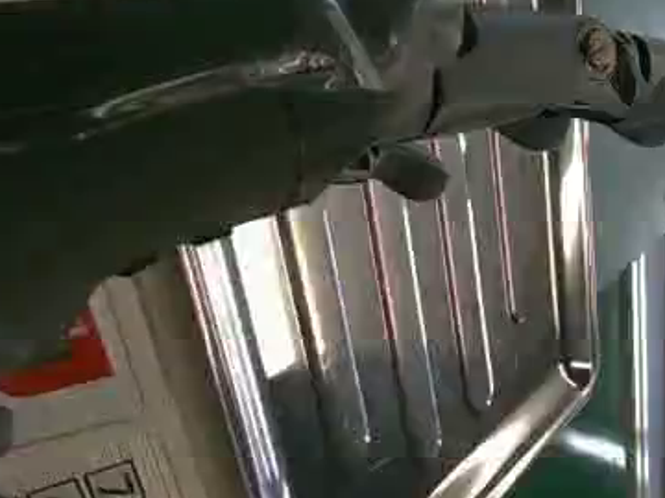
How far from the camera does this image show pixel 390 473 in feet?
1.107

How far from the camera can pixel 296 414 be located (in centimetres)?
29.2

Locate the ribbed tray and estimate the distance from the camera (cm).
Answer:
(442, 391), 36.0 cm

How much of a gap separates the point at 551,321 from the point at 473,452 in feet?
0.302

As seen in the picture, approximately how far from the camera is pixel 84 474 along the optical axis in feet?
0.828

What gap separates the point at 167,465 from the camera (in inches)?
10.27

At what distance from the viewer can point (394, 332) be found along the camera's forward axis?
329 millimetres

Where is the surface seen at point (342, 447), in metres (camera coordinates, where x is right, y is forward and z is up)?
(0.005, 0.312, -0.078)

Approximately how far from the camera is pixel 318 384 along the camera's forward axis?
29.8 centimetres

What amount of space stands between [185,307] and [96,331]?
0.024 metres

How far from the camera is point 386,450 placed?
333 mm

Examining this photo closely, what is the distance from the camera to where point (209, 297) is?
9.54 inches

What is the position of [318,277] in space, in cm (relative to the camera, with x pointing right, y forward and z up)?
(-0.4, 29.3, -1.1)

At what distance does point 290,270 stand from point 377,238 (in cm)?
4.6
